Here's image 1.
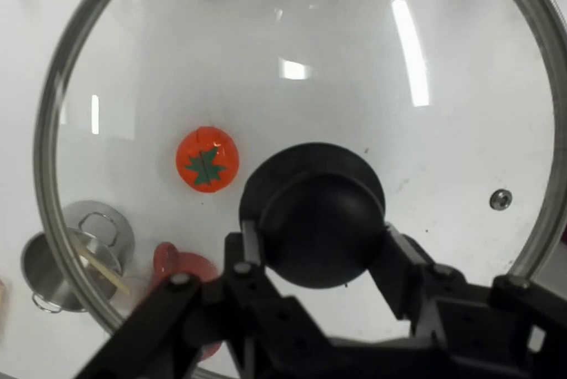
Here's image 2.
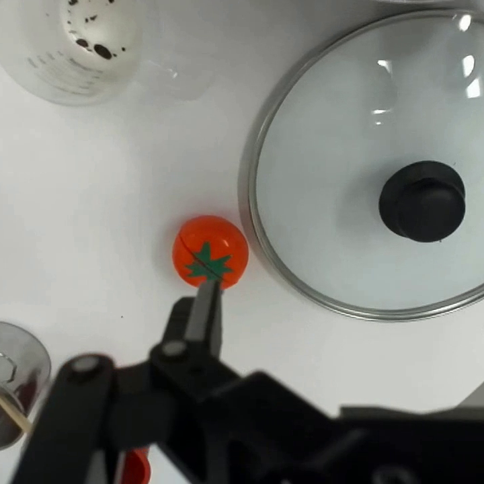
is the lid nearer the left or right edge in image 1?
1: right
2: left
2
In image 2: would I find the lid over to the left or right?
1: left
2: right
2
